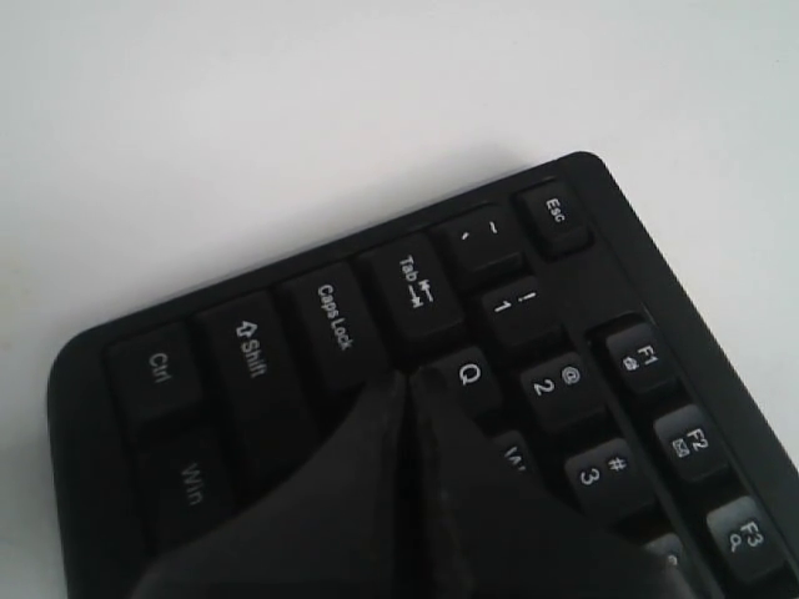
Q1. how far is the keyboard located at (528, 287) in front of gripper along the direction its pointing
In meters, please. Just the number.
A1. 0.027

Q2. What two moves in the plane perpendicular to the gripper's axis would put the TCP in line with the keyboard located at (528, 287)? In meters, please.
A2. right: 0.028, up: 0.023

